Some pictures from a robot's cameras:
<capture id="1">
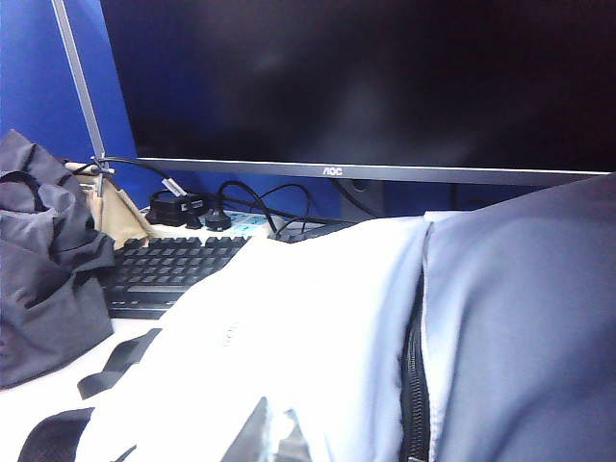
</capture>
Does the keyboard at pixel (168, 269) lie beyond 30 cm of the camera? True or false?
true
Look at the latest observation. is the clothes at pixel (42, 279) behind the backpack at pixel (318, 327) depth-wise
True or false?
true
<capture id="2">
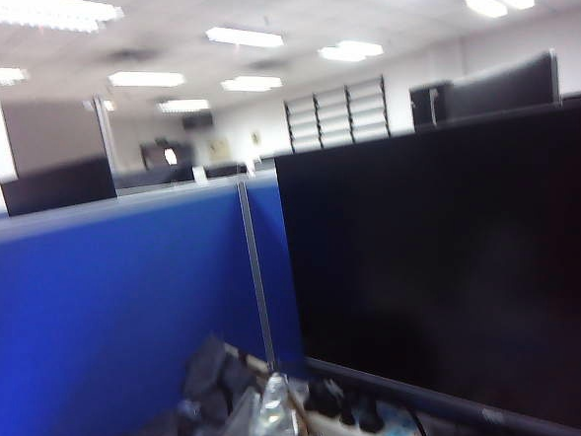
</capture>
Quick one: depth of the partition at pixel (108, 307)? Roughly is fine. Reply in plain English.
The camera sees the partition at pixel (108, 307) at a depth of 69 cm.
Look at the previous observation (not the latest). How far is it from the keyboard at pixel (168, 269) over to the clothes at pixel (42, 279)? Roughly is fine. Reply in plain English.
The straight-line distance between the keyboard at pixel (168, 269) and the clothes at pixel (42, 279) is 13 cm.
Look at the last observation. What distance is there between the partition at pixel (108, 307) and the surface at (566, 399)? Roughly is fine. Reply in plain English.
Measured in 3D, the distance from the partition at pixel (108, 307) to the surface at (566, 399) is 61 cm.
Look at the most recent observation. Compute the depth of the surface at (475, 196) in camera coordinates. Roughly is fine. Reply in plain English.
The picture puts the surface at (475, 196) at a depth of 49 cm.
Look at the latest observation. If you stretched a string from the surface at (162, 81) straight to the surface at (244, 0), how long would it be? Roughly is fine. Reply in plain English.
Straight-line distance, the surface at (162, 81) to the surface at (244, 0): 203 cm.
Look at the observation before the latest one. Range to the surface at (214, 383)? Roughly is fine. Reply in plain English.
From where the picture was taken, the surface at (214, 383) is about 29 cm away.
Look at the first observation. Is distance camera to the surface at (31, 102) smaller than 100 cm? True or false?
true
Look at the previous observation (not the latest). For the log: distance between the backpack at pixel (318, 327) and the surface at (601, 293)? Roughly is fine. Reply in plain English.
The distance from the backpack at pixel (318, 327) to the surface at (601, 293) is 16 cm.
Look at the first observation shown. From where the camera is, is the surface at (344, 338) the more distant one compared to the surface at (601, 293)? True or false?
true
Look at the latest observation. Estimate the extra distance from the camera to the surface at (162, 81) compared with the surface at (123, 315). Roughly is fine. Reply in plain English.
The difference in camera distance, the surface at (162, 81) minus the surface at (123, 315), is 462 cm.
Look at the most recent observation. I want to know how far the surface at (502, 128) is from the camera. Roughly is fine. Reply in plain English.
The scene depth at the surface at (502, 128) is 45 cm.
